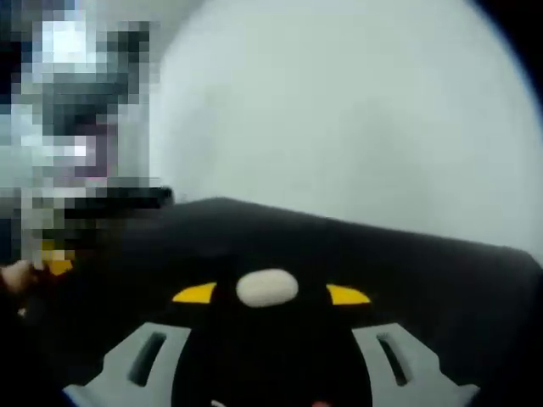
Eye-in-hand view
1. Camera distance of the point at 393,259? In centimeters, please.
22.4 centimeters
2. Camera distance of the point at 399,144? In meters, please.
0.301 meters
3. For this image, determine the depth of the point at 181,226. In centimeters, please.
38.9 centimeters
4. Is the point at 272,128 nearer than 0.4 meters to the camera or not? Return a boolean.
false
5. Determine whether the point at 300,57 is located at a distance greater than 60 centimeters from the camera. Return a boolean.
false
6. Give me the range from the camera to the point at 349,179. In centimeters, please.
40.1 centimeters
